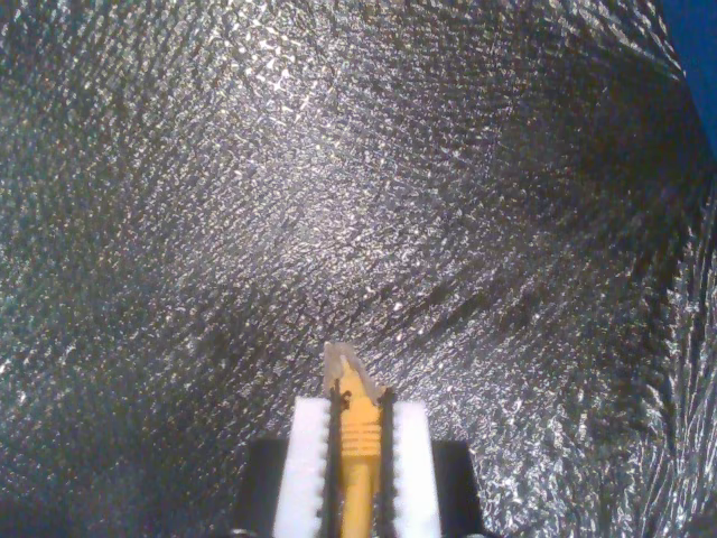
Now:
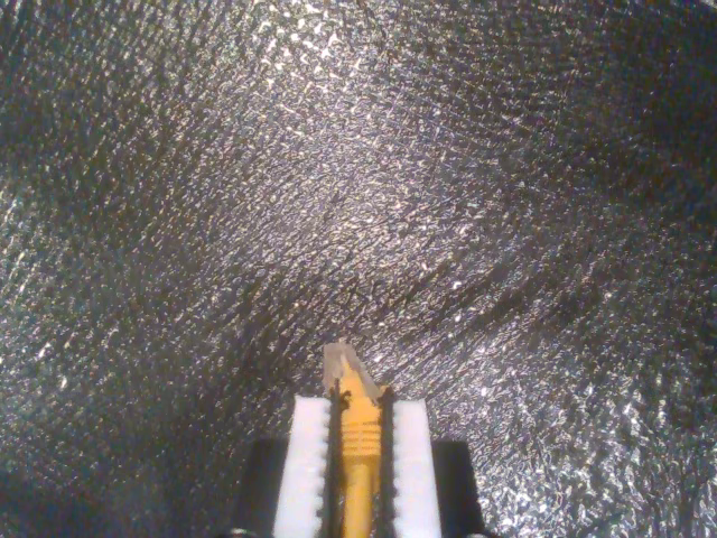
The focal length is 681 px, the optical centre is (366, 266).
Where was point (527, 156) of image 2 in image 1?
[464, 186]
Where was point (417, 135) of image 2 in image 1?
[363, 165]
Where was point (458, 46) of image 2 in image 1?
[402, 83]
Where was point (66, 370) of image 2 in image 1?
[25, 386]
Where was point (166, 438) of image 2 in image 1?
[120, 451]
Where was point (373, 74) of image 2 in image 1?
[322, 107]
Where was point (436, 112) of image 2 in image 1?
[381, 144]
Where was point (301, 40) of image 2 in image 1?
[255, 75]
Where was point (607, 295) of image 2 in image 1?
[535, 316]
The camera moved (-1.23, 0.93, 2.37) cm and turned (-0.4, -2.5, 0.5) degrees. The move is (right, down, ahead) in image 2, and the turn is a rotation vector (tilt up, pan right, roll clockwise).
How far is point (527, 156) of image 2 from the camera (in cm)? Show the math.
In image 1: (464, 186)
Lens distortion: small
Corrected for the turn = (464, 186) rotated by (0.4, 2.5, -0.5) degrees = (494, 180)
Disparity in x = 494 - 527 = -33 px
Pixels from centre = 494 - 366 = 128 px
Depth = (focal length × move right - pixels from centre × move ahead) / disparity = (681 × (-1.23) - 128 × 2.37) / (-33) = (-837.63 - 303.36) / (-33) = -1140.99 / (-33) = 34.6 cm
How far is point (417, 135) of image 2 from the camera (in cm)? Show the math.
In image 1: (363, 165)
Lens distortion: small
Corrected for the turn = (363, 165) rotated by (0.4, 2.5, -0.5) degrees = (392, 160)
Disparity in x = 392 - 417 = -25 px
Pixels from centre = 392 - 366 = 26 px
Depth = (focal length × move right - pixels from centre × move ahead) / disparity = (681 × (-1.23) - 26 × 2.37) / (-25) = (-837.63 - 61.62) / (-25) = -899.25 / (-25) = 36.0 cm
